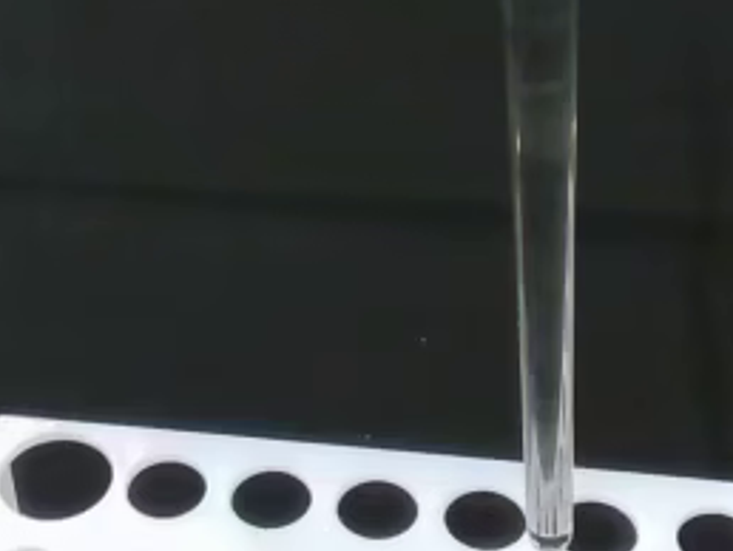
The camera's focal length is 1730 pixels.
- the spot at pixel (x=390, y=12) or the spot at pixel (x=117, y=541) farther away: the spot at pixel (x=390, y=12)
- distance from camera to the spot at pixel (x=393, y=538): 451 millimetres
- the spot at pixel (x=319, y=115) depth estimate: 730 millimetres
